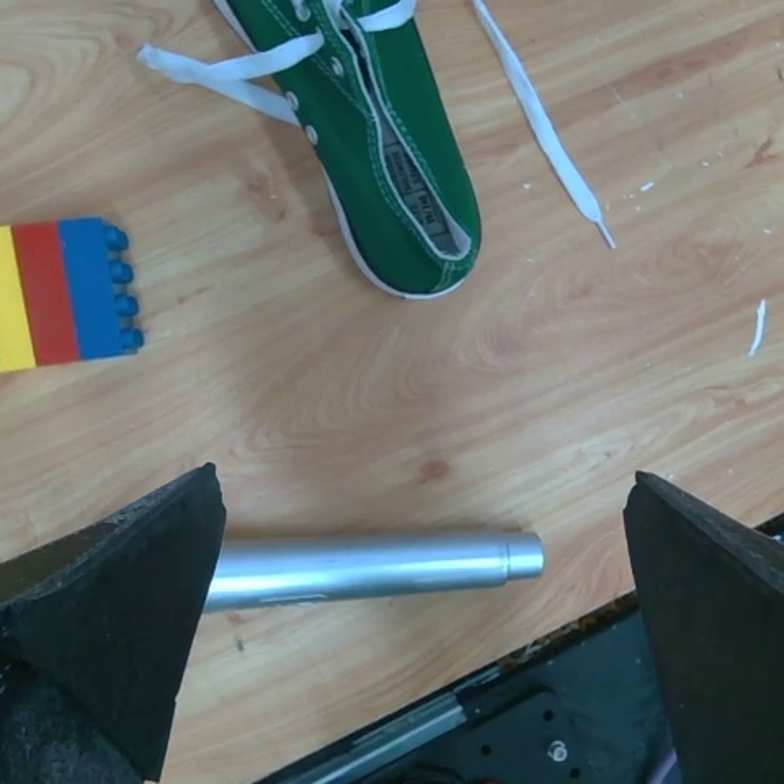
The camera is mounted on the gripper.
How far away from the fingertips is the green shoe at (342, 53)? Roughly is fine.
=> 0.23 meters
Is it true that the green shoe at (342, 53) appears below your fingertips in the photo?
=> no
